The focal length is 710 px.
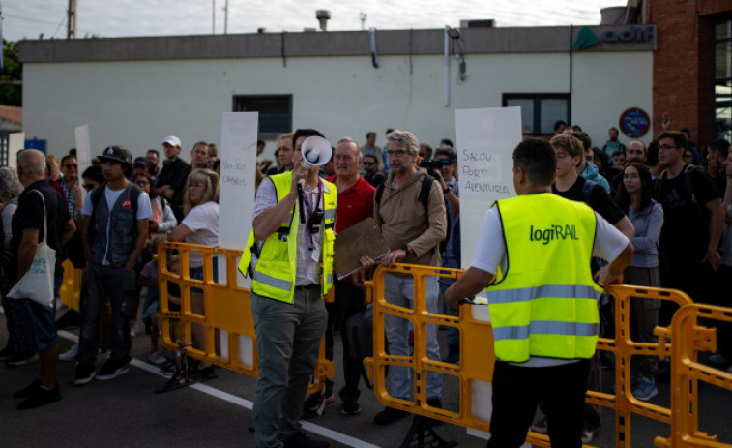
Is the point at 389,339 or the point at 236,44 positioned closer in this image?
the point at 389,339

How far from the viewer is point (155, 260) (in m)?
6.83

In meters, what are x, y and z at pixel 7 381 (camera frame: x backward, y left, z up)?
(-6.44, 3.26, -1.43)

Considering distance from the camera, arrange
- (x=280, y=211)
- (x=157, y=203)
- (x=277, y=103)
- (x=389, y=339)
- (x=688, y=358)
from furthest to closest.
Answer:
(x=277, y=103)
(x=157, y=203)
(x=389, y=339)
(x=280, y=211)
(x=688, y=358)

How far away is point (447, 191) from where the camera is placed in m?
5.96

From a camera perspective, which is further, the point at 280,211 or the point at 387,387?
the point at 387,387

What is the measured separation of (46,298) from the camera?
5863mm

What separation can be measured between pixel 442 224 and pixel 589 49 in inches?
461

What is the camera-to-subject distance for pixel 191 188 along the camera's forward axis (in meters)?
6.38

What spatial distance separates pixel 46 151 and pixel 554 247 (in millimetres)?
18002

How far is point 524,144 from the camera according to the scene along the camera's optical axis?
10.8 ft

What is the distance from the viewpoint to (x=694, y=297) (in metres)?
6.60

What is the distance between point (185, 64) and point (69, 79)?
3261mm

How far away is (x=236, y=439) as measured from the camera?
4.96 m

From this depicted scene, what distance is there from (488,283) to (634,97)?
1335 cm

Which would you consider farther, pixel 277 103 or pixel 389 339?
pixel 277 103

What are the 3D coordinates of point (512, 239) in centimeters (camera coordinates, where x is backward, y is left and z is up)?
(-315, -65, -7)

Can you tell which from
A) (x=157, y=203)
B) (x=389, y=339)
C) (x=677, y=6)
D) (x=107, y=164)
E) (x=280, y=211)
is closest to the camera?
(x=280, y=211)

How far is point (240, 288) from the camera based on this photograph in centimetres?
556

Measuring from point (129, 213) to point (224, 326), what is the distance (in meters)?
1.43

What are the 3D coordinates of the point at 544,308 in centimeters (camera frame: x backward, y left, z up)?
(-314, -79, -37)

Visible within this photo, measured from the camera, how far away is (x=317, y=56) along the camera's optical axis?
16.7 metres

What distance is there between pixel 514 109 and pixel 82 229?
4230mm
